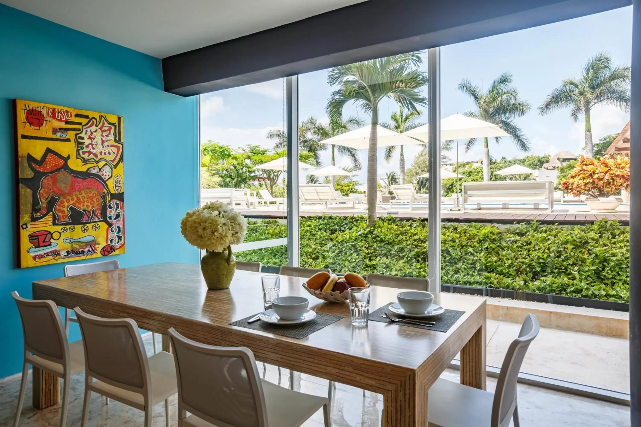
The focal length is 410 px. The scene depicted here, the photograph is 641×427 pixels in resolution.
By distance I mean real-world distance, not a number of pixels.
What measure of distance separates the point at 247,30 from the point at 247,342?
2774mm

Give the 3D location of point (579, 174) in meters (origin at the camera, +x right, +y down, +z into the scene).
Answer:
(1.68, -0.25, 2.66)

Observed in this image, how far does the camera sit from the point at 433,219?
3.14 m

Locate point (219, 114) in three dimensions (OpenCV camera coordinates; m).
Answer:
(-1.09, -1.07, 4.43)

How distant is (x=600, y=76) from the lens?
2566 mm

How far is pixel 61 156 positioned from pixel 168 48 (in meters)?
1.38

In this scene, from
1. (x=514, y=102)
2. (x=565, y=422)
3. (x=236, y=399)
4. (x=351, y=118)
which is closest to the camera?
(x=236, y=399)

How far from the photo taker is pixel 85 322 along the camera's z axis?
1.67m

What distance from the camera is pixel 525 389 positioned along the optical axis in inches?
107

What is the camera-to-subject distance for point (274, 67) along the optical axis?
3.43 meters

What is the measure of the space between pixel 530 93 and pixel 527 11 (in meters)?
0.60

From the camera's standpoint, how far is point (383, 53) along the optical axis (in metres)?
3.04

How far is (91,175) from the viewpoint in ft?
11.3

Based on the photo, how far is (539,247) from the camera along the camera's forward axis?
2816mm

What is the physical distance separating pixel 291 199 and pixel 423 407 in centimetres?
282

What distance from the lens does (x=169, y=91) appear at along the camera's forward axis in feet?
13.7

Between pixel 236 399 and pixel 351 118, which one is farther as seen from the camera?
pixel 351 118

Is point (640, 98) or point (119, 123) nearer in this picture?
point (640, 98)

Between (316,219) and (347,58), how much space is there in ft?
4.65

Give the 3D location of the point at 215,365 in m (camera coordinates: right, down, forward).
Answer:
(-0.33, 0.48, 1.30)

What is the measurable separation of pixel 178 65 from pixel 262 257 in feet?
6.78

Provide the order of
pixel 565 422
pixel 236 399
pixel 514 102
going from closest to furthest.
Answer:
pixel 236 399, pixel 565 422, pixel 514 102
